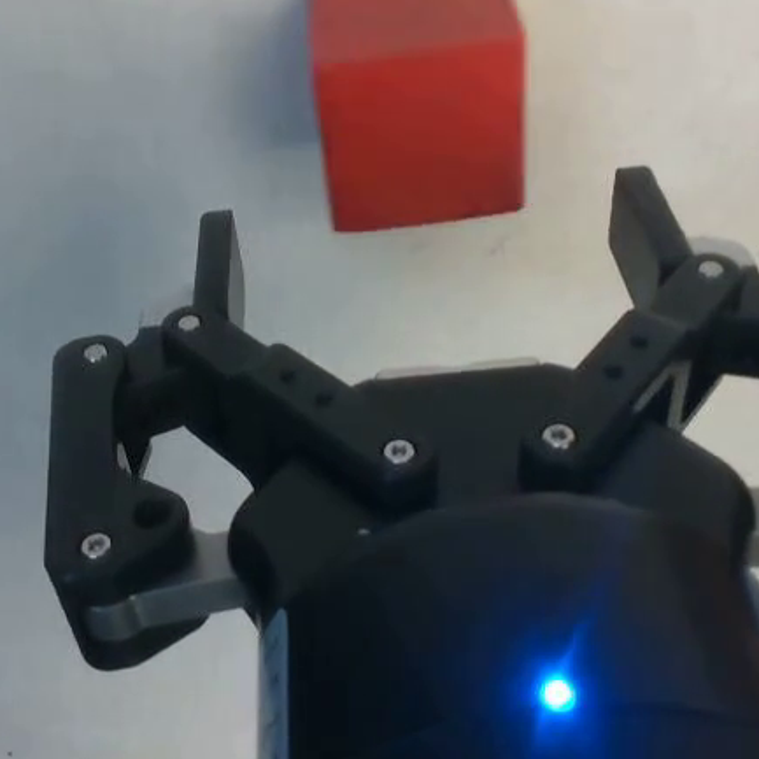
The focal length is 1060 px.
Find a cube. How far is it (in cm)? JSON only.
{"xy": [419, 44], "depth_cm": 24.6}
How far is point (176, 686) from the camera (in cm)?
51.7
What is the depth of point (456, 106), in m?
0.251
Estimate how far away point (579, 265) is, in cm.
34.7
